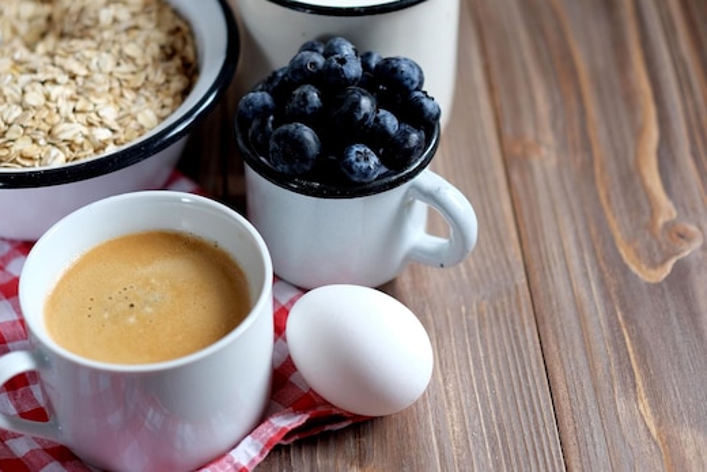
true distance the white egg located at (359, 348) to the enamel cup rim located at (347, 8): 0.148 m
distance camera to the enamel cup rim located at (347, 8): 0.656 m
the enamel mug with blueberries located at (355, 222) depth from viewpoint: 0.623 m
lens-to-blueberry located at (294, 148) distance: 0.602 m
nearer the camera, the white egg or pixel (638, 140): the white egg
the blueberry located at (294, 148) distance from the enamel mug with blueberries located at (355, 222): 0.041 m
